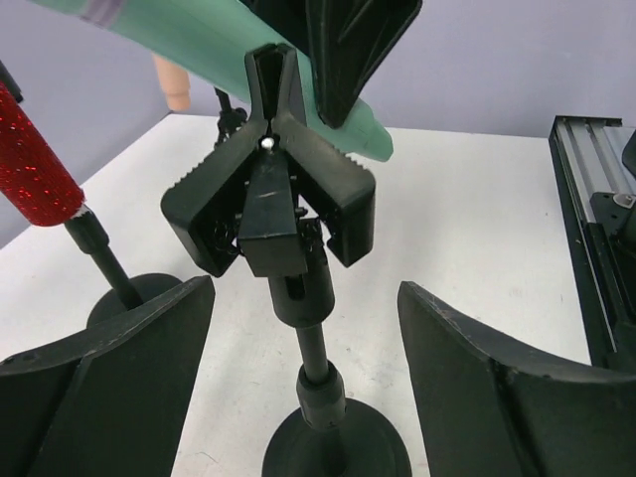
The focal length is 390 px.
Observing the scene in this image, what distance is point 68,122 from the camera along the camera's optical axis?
2.008ft

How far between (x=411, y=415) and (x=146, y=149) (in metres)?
0.619

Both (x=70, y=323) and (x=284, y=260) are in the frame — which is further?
(x=70, y=323)

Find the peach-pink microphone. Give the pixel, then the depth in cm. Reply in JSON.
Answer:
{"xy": [171, 84], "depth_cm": 41.5}

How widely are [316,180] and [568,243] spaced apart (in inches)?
17.57

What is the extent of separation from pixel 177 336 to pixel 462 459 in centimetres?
8.2

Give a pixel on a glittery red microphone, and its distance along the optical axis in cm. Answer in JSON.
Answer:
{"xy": [35, 169], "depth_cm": 23.9}

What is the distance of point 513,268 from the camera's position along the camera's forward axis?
0.418 m

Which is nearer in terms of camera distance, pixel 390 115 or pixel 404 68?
pixel 404 68

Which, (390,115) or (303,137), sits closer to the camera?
(303,137)

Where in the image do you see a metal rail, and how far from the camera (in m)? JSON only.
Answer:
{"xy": [596, 199], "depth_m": 0.476}

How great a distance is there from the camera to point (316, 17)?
0.166 metres

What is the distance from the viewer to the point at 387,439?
0.298m

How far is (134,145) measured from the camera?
70.7 cm

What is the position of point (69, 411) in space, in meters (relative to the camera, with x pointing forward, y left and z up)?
(0.066, 0.042, -0.029)

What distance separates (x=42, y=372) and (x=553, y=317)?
0.413 m

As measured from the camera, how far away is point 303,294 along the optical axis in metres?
0.153

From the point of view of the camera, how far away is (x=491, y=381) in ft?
0.226

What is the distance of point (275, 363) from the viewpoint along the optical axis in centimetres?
36.1

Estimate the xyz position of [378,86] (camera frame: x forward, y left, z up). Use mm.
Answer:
(685, -109, 274)
